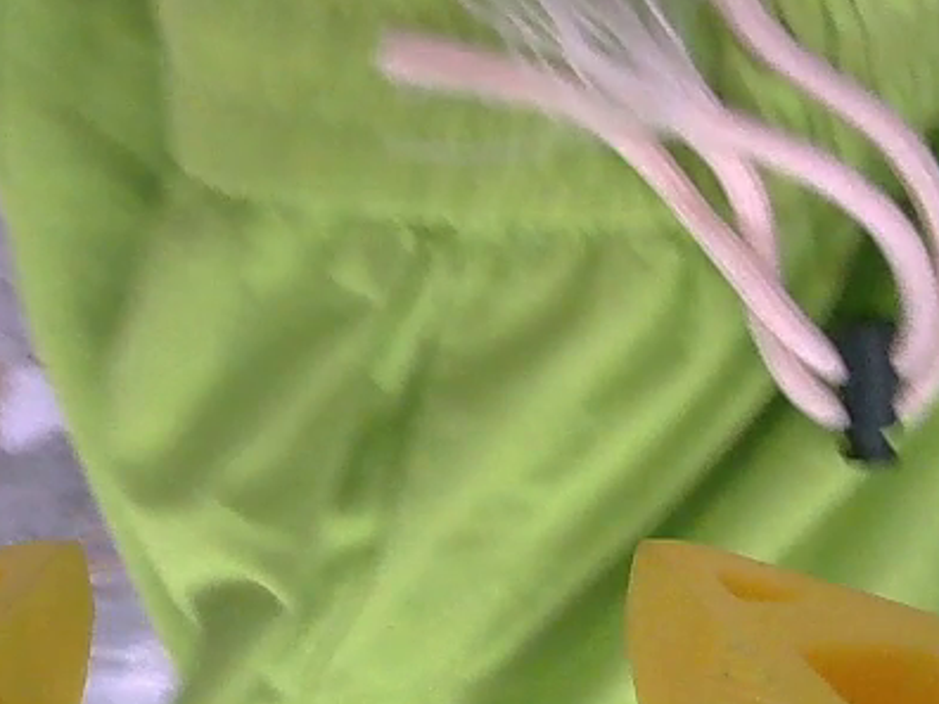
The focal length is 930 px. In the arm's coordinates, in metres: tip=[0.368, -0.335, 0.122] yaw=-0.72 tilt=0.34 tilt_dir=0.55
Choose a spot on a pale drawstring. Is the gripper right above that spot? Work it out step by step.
Pale drawstring: pixel (610, 69)
Where the gripper would land: (321, 417)
Error right in the picture ≈ 0.040 m
Error up in the picture ≈ 0.055 m
Picture right, in the arm's axes = (cos(yaw), sin(yaw)) = (cos(-0.72), sin(-0.72)) = (0.752, -0.659)
Picture up, in the arm's axes = (-sin(yaw), cos(yaw)) = (0.659, 0.752)
Move = error right · picture right + error up · picture up = 0.040 · (0.752, -0.659) + 0.055 · (0.659, 0.752) = (0.066, 0.015) m
Goal = tip + move = (0.368, -0.335) + (0.066, 0.015) = (0.434, -0.320) m
Distance to move = √(0.066² + 0.015²) = 0.068 m
Lined up (within 0.02 m)? 0.068 ≥ 0.02, so no
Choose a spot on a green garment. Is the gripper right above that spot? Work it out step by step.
Green garment: pixel (390, 354)
Where the gripper would land: (321, 417)
Error right in the picture ≈ 0.011 m
Error up in the picture ≈ 0.010 m
Picture right, in the arm's axes = (cos(yaw), sin(yaw)) = (cos(-0.72), sin(-0.72)) = (0.752, -0.659)
Picture up, in the arm's axes = (-sin(yaw), cos(yaw)) = (0.659, 0.752)
Move = error right · picture right + error up · picture up = 0.011 · (0.752, -0.659) + 0.010 · (0.659, 0.752) = (0.015, 0.000) m
Goal = tip + move = (0.368, -0.335) + (0.015, 0.000) = (0.383, -0.335) m
Distance to move = √(0.015² + 0.000²) = 0.015 m
Lined up (within 0.02 m)? 0.015 < 0.02, so yes
